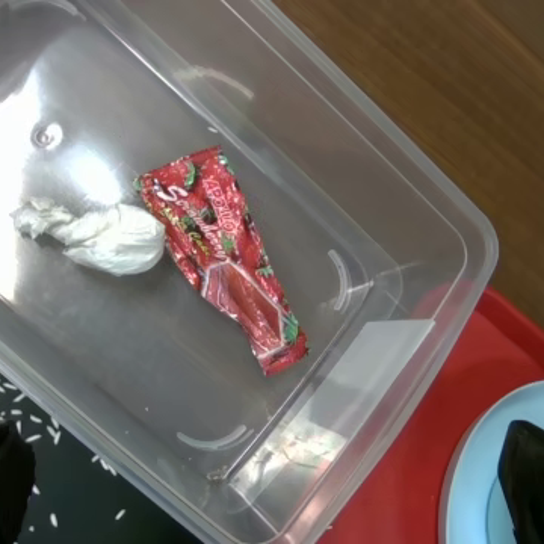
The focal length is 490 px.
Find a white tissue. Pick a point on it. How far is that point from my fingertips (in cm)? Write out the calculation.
Where the fingertips would meet: pixel (262, 447), depth ~ 9.5 cm
White tissue: pixel (112, 239), depth ~ 24.5 cm
Ahead = object depth - fingertip depth = 24.5 - 9.5 = 15.0 cm
Right of the fingertips ~ -7.6 cm
Down from the fingertips ~ -5.1 cm
Total distance = sqrt(ahead**2 + right**2 + down**2) = sqrt(15.0**2 + (-7.6)**2 + (-5.1)**2) = 17.6 cm
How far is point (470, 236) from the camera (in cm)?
23.2
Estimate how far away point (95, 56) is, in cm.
30.1
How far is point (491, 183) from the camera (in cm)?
37.4
